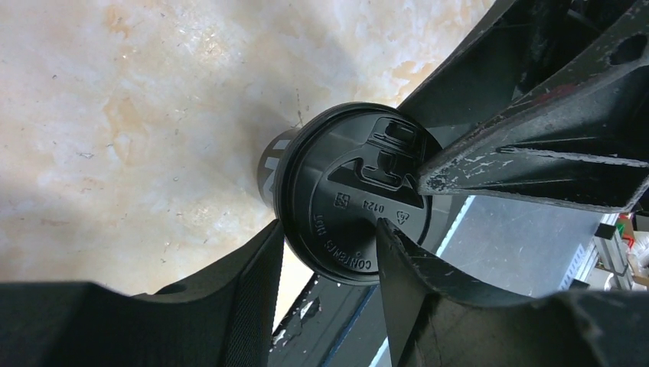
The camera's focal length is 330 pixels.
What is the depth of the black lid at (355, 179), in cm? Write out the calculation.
True size: about 8.4 cm
Edges: (341, 282), (367, 103)
Size in the image = sqrt((367 - 341)^2 + (282 - 103)^2) = 181 px
Depth = focal length * true size / size in the image = 330 * 8.4 / 181 = 15.3 cm
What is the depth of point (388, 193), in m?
0.155
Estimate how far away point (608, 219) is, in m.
0.649
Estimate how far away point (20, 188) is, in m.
0.163
